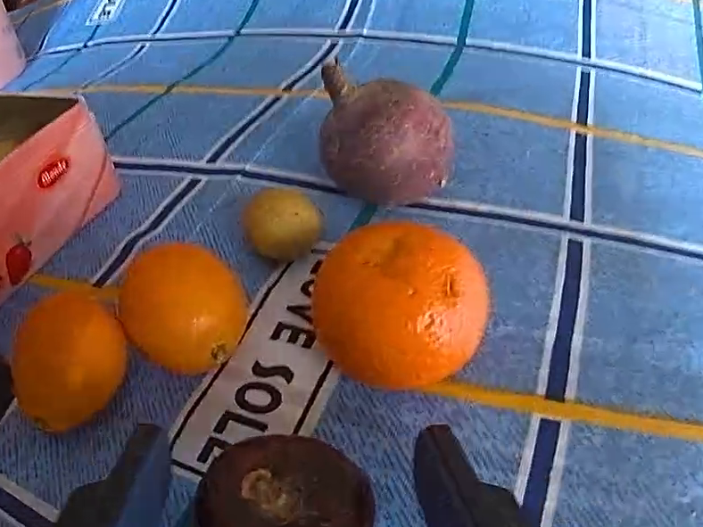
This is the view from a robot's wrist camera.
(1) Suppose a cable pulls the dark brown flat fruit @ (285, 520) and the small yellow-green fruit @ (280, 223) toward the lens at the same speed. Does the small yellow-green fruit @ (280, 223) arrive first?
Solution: No.
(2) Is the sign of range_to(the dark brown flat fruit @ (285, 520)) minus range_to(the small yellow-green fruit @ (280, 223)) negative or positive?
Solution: Negative.
